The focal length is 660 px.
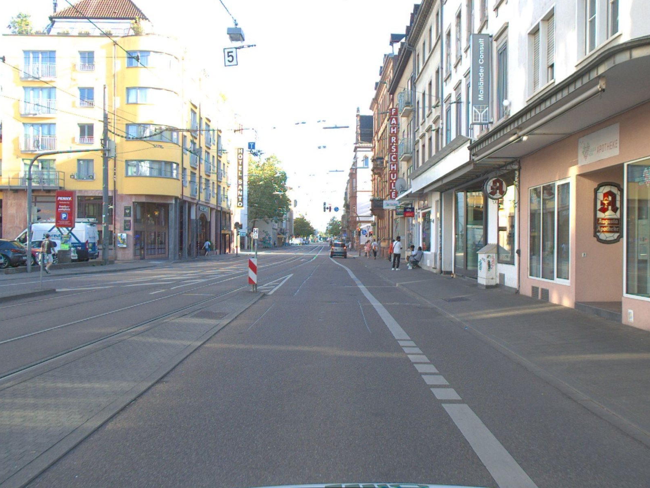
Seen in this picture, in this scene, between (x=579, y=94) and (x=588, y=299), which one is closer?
(x=579, y=94)

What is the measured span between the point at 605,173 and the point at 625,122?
7.98ft

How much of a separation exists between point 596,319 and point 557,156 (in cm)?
463

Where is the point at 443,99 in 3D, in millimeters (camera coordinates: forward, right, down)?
(30143, 5493, -6353)

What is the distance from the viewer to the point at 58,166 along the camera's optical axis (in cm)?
5238

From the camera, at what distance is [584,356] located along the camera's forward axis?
8.67 m

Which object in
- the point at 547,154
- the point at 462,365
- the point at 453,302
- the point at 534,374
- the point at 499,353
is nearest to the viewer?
the point at 534,374

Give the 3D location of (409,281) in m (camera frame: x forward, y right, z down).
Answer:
(26.27, 3.39, 1.42)

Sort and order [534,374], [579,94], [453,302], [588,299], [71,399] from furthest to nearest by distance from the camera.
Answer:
[453,302] → [588,299] → [579,94] → [534,374] → [71,399]

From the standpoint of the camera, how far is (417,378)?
754 cm

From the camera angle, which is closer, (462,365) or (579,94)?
(462,365)

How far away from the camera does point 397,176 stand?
4857 cm

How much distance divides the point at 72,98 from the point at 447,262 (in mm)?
35850

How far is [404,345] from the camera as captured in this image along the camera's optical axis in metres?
9.83

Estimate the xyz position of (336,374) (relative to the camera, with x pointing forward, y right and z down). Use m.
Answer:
(7.61, 0.13, 1.44)

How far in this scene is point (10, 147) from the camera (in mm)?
52386

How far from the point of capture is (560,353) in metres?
9.07

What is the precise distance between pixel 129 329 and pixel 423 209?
26.0m

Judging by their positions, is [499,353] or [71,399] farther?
[499,353]

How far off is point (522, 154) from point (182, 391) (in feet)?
43.0

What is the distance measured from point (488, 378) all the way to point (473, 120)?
14.5 metres

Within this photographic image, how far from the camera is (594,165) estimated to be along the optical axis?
12732 millimetres

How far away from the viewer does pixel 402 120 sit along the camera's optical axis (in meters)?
47.6
